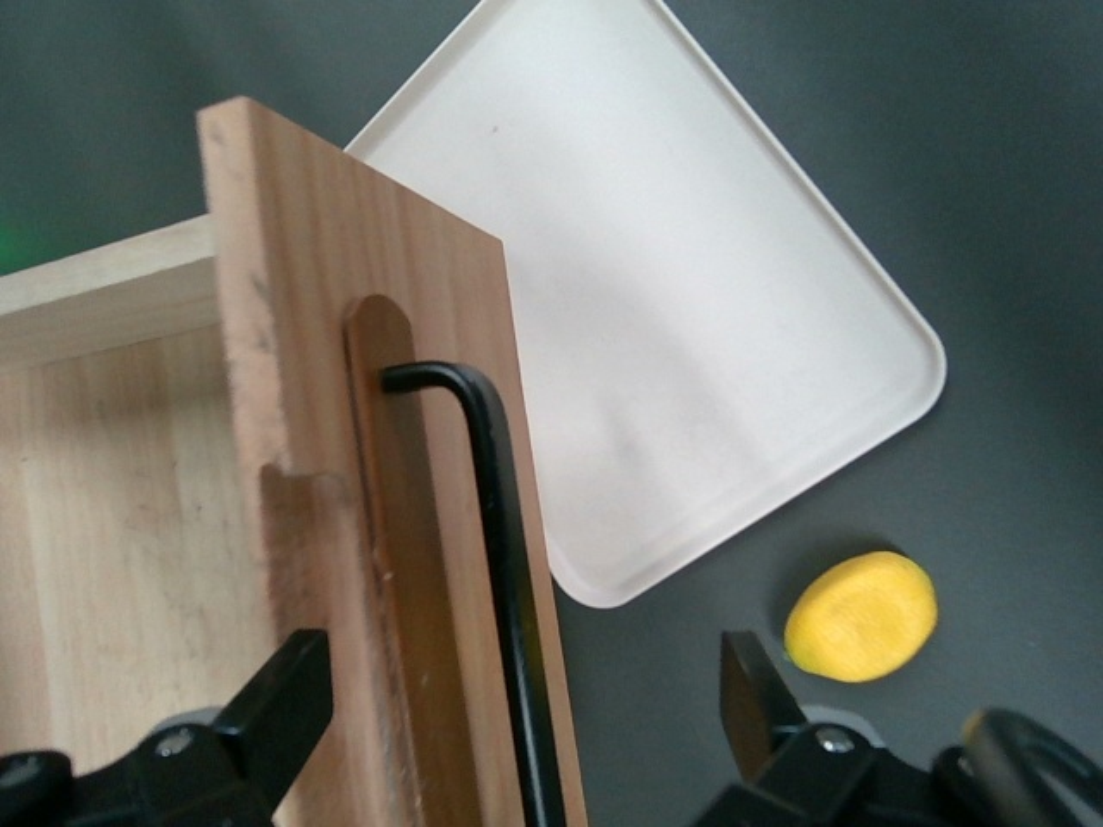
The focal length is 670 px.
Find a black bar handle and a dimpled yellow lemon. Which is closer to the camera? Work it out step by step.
Black bar handle: at (485, 412), depth ≈ 17.1 cm
Dimpled yellow lemon: at (864, 619), depth ≈ 34.2 cm
Depths: 17.1 < 34.2
Answer: black bar handle
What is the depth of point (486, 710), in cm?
22.0
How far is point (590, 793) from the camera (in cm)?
44.5
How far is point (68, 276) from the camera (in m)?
0.23
